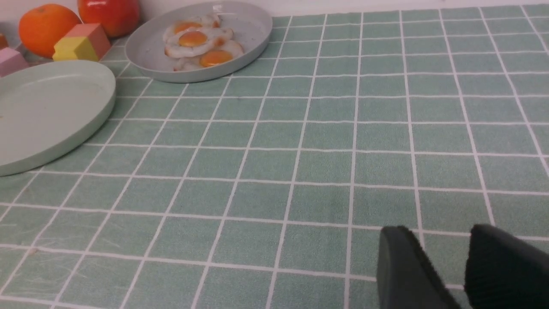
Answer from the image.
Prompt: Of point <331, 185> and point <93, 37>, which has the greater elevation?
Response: Point <93, 37>

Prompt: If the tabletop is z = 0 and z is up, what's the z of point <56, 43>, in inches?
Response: Approximately 1.6 inches

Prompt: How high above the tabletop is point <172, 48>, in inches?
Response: Approximately 0.8 inches

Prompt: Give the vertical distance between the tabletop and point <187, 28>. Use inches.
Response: Approximately 0.8 inches

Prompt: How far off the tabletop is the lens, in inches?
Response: Approximately 9.1 inches

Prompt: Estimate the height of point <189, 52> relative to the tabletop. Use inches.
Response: Approximately 0.7 inches

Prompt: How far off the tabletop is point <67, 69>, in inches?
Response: Approximately 0.6 inches

